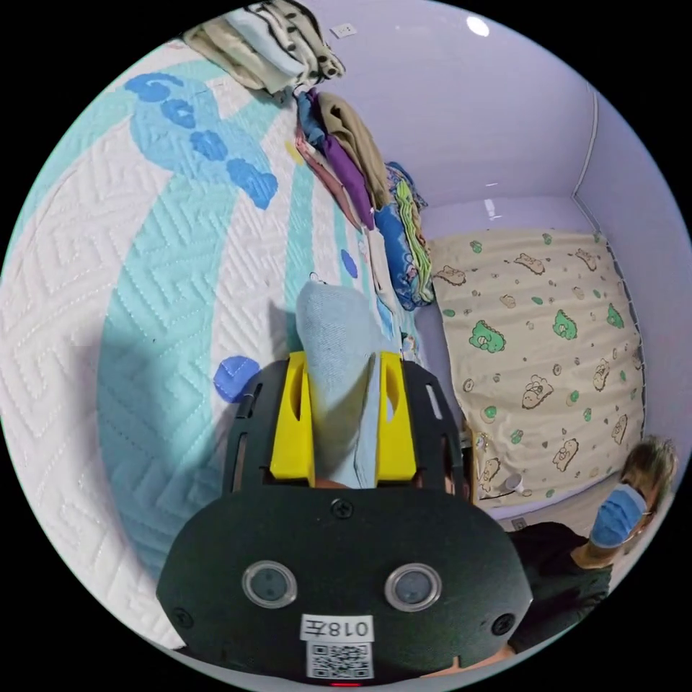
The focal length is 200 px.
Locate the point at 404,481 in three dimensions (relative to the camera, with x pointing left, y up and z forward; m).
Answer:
(-0.020, -0.045, 0.060)

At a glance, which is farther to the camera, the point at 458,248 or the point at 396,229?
the point at 458,248

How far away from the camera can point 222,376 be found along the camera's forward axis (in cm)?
12.2

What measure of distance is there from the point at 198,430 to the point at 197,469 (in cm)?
2.4

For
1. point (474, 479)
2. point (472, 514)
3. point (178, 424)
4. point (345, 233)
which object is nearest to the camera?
point (472, 514)

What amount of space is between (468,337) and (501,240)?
3.206ft

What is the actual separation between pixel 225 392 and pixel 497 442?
5.571 ft

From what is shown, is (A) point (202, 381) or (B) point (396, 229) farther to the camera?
(B) point (396, 229)

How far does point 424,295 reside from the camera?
141.3 centimetres

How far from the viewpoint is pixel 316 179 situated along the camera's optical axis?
364mm

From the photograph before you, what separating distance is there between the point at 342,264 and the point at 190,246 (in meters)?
0.343

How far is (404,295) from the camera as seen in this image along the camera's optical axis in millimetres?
1276

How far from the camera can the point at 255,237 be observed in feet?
0.576

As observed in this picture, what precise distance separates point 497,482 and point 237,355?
1.847 meters

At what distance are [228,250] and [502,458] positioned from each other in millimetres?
1829

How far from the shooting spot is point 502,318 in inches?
48.13

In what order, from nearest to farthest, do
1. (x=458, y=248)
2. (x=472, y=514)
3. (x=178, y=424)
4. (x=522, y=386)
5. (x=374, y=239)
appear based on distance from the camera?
1. (x=472, y=514)
2. (x=178, y=424)
3. (x=374, y=239)
4. (x=522, y=386)
5. (x=458, y=248)

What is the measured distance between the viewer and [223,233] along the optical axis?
0.136 m

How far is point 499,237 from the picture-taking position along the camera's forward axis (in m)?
1.306

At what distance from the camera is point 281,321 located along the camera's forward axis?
0.646 ft

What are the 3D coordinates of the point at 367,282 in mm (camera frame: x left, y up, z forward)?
(-63, 217, 612)

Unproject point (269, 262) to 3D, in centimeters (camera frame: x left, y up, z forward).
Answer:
(8.3, 9.4, 19.4)

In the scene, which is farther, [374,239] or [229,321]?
[374,239]
